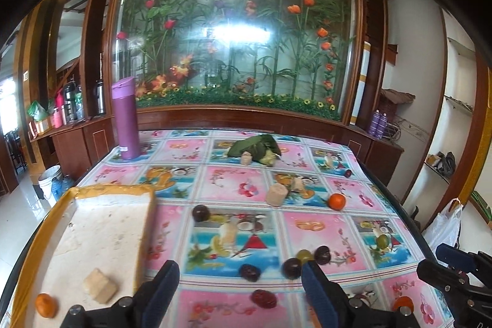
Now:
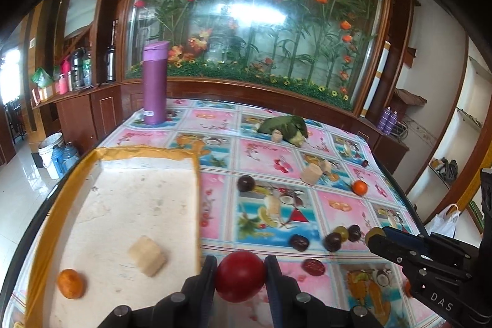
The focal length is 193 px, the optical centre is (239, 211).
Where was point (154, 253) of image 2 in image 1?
[102, 283]
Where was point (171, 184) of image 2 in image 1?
[133, 218]
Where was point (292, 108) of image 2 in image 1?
[280, 125]
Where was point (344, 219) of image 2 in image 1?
[314, 240]
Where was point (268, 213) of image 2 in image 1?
[221, 242]
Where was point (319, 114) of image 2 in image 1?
[307, 128]
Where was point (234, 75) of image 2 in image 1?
[218, 99]
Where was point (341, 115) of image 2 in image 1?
[330, 125]
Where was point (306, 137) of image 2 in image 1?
[280, 155]
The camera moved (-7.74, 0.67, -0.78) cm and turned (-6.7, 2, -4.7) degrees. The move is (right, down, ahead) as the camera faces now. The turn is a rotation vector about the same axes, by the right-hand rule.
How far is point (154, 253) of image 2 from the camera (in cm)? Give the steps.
Same point in image 1: (102, 283)
Lens distortion: too large to triangulate
Depth ≈ 16.7 cm
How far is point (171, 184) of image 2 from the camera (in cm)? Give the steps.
Same point in image 1: (133, 218)
Lens distortion: too large to triangulate
Depth ≈ 27.8 cm
